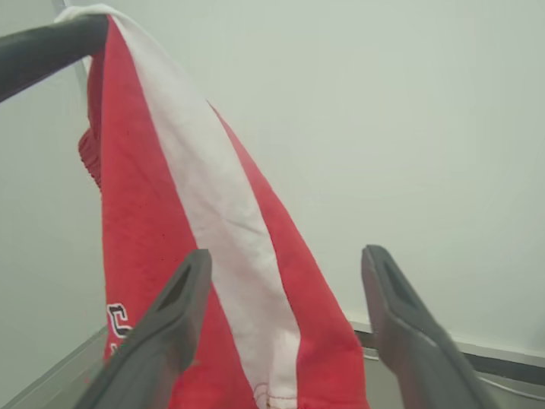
Input: Estimate, in the real 3D scene, the distance from the spot at (286, 395) to the spot at (246, 290). (in cm) Tell me briefly.
Output: Best guess: 5.2 cm.
Input: camera distance: the spot at (542, 330) less than the spot at (246, 290)?
Output: no
Input: Identify whichever of the spot at (377, 38) and the spot at (42, 40) lies farther from the camera. Answer in a sentence.
Output: That would be the spot at (377, 38).
Input: camera to the spot at (286, 395) distance pls
(in cm) Tell me briefly.
Output: About 16.7 cm.
Input: For this image, determine the depth of the spot at (277, 296). (in cm) Tell me briefly.
Output: Estimated at 16.8 cm.
Input: What's the distance from my viewpoint to the spot at (294, 383), in cm? Answer in a sentence.
Output: The depth is 16.7 cm.
Input: Find the real distance, not the image one, between the spot at (42, 40) and the spot at (542, 330). (in cm) Tell me briefly.
Output: Roughly 79.7 cm in a straight line.
